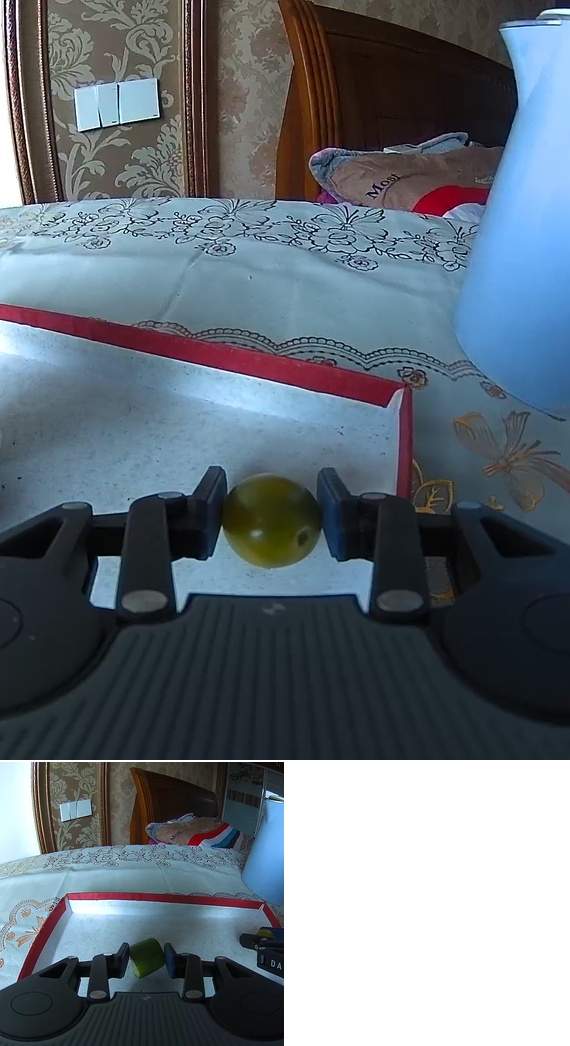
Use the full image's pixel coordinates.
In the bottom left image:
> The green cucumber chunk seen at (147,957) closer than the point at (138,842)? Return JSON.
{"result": true}
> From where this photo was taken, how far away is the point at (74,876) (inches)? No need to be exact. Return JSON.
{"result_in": 13}
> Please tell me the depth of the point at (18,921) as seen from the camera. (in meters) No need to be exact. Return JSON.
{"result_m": 0.22}
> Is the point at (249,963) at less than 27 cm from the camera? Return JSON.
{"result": true}
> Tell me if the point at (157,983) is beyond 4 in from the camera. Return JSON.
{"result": true}
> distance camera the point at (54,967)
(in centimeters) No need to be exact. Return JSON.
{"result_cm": 8}
